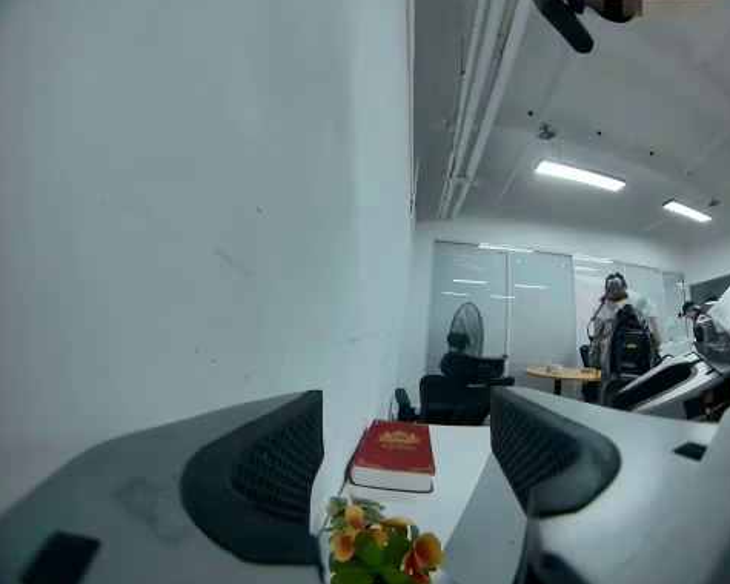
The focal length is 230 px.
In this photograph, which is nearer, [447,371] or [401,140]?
[401,140]

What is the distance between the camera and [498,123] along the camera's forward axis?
6.705ft

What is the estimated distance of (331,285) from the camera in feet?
1.042

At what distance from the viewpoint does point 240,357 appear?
6.05 inches

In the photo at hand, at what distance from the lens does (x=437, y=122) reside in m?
2.165

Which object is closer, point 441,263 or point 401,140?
point 401,140

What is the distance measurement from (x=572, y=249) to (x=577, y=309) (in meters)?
0.903

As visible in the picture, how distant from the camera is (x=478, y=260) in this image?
9.228 feet

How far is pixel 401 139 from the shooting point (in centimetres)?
85.7

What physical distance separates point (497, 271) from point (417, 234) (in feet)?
3.943

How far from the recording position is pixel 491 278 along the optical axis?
2.743 m

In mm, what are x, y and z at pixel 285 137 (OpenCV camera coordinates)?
(-70, -125, 167)

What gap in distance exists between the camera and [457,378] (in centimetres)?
102.6

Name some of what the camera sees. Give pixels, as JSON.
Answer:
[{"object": "lid", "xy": [474, 534]}]

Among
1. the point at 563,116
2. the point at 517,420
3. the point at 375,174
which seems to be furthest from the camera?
the point at 563,116

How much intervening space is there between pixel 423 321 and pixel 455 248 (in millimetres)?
1090

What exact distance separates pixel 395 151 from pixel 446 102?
2.011 meters

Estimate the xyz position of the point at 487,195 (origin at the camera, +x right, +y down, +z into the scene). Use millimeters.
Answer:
(1760, -1413, 2889)
